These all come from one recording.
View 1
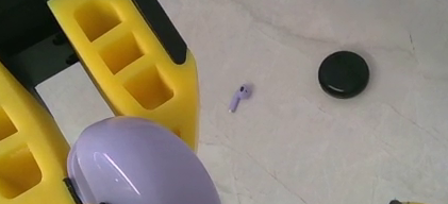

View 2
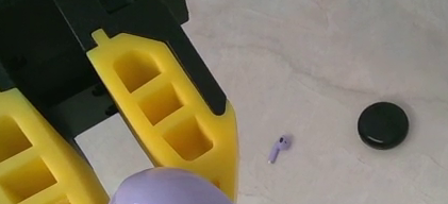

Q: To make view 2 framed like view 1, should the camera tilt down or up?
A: down
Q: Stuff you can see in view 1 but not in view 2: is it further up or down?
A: down
